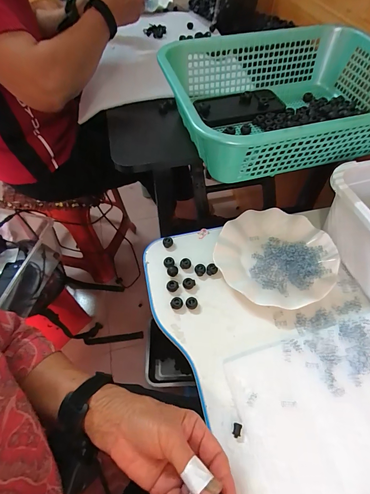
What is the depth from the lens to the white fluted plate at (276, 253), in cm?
44.9
